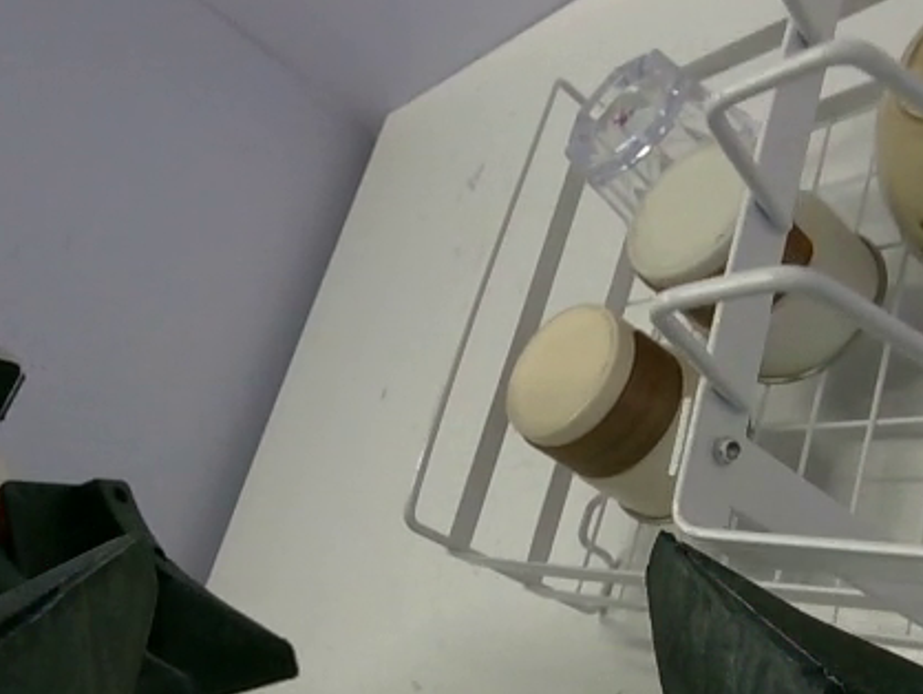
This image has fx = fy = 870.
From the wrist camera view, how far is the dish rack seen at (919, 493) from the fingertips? around 29.7 cm
